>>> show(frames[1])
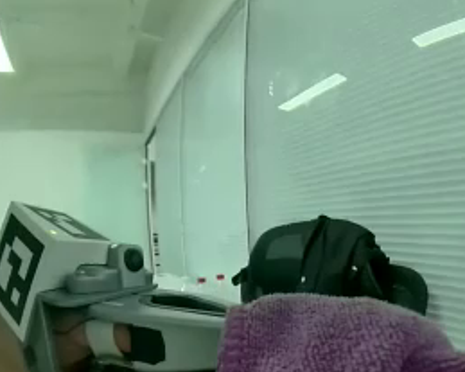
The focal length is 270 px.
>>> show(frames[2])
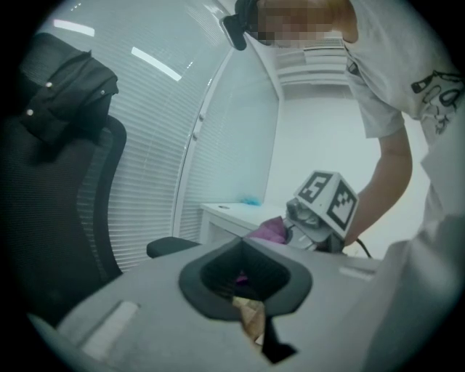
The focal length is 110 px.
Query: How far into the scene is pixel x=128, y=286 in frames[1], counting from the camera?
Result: about 161 millimetres
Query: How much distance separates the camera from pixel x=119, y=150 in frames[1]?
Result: about 4136 millimetres
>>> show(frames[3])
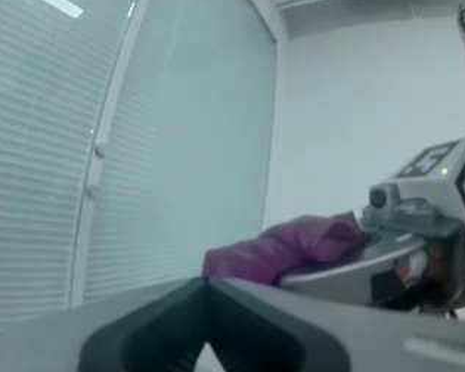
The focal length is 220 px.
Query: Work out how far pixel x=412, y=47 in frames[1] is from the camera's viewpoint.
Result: about 551 millimetres
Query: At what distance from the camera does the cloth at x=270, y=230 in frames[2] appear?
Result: about 182 millimetres
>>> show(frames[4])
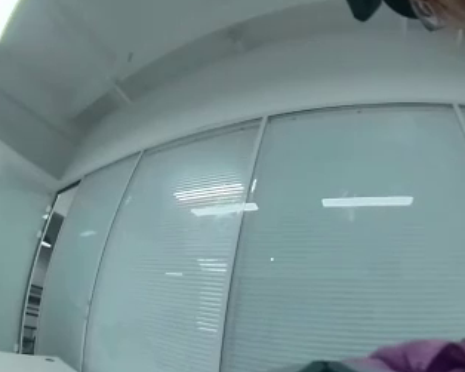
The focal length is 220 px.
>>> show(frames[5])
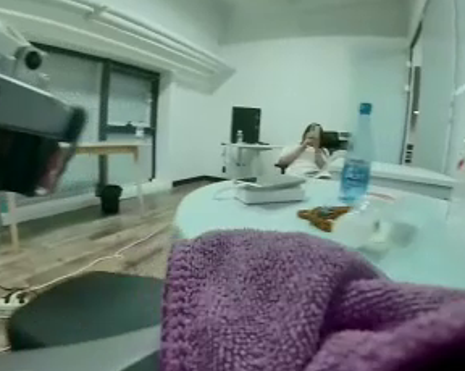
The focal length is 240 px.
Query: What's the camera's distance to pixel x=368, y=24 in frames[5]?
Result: about 2877 millimetres
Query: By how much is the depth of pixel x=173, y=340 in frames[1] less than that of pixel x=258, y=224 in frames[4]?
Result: 903 millimetres
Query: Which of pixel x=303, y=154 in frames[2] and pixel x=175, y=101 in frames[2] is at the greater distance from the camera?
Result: pixel x=303, y=154 in frames[2]
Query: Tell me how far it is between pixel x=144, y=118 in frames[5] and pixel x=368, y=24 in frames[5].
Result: about 3674 millimetres
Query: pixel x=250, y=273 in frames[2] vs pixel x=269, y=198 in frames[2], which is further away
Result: pixel x=269, y=198 in frames[2]
